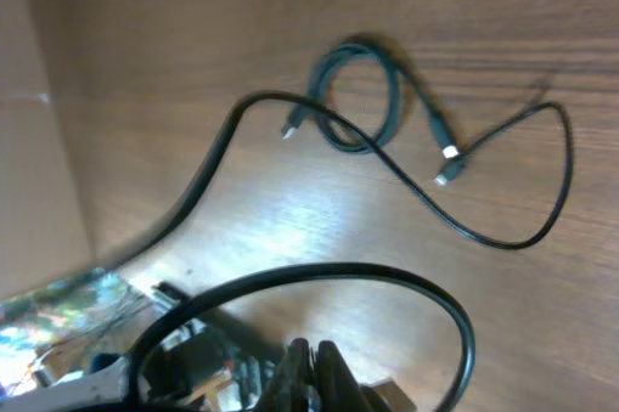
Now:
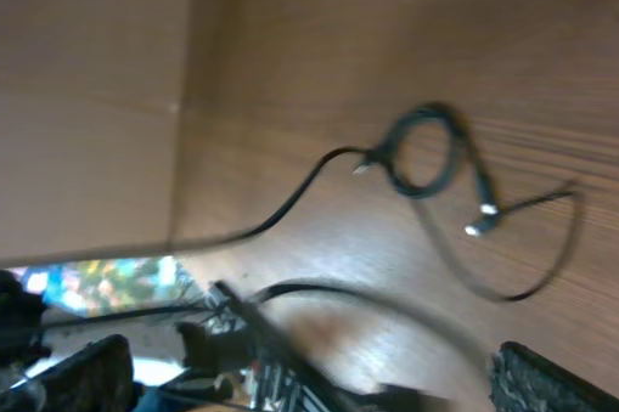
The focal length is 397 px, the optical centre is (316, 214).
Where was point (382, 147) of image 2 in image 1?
[307, 101]
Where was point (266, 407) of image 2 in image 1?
[253, 404]
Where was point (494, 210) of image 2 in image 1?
[456, 152]
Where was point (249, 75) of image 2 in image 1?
[121, 40]
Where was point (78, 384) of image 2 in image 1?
on the gripper
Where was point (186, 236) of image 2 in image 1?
[111, 242]
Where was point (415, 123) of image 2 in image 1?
[340, 64]
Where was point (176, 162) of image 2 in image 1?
[68, 160]
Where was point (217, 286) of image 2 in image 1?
[161, 290]
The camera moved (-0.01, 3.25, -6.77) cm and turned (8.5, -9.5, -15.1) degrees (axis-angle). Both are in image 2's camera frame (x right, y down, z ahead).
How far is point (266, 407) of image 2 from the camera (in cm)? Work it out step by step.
Same point in image 1: (253, 404)
Lens distortion: small
With the camera's turn undone = (253, 404) rotated by (-8.5, 9.5, 15.1) degrees = (258, 460)
Shift in y = 460 - 407 = 53 px
Pixels from centre = 460 - 214 = 246 px
Depth = (focal length · move down - pixels from centre · move ahead) / shift = (397 · 3.25 - 246 · (-6.77)) / 53 = (1290.25 - (-1665.42)) / 53 = 2955.67 / 53 = 55.8 cm
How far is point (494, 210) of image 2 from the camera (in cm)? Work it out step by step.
Same point in image 1: (456, 152)
Lens distortion: small
With the camera's turn undone = (456, 152) rotated by (-8.5, 9.5, 15.1) degrees = (538, 259)
Shift in y = 259 - 210 = 49 px
Pixels from centre = 259 - 214 = 45 px
Depth = (focal length · move down - pixels from centre · move ahead) / shift = (397 · 3.25 - 45 · (-6.77)) / 49 = (1290.25 - (-304.65)) / 49 = 1594.9 / 49 = 32.5 cm
